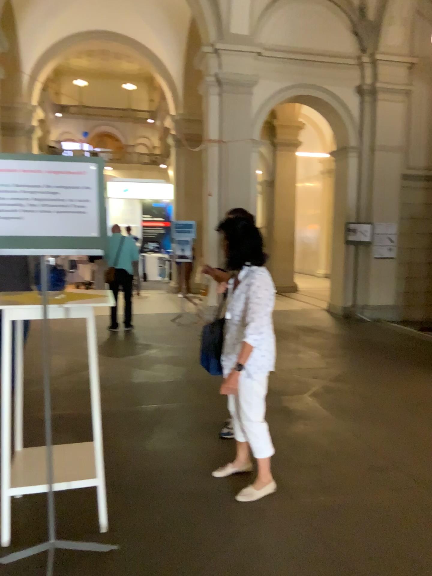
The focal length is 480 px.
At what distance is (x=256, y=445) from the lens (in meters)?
2.82

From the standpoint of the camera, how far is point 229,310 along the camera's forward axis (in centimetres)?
273

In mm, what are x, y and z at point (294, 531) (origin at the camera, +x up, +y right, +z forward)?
(-1247, 397, 2430)

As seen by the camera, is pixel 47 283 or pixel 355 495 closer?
pixel 47 283

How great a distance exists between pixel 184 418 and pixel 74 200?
2.48m

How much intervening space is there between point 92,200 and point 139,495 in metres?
1.74

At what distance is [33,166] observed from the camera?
191 centimetres

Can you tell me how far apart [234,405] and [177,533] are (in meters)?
0.78

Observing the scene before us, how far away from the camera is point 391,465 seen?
3148mm

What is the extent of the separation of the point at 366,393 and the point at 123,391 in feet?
7.71

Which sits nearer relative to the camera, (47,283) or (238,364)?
(47,283)

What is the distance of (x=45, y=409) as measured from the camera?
2070 millimetres

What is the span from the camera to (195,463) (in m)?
3.11

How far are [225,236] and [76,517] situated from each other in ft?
5.54

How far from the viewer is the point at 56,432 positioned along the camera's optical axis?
3.56m

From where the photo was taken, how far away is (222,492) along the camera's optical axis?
275cm

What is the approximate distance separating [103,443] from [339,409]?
2012 millimetres

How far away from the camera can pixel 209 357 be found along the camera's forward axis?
9.43ft

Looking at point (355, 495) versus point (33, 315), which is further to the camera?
point (355, 495)

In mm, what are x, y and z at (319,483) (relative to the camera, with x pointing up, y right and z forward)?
(-1196, 622, 2889)

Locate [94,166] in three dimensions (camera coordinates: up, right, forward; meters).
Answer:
(0.49, -0.50, 1.95)
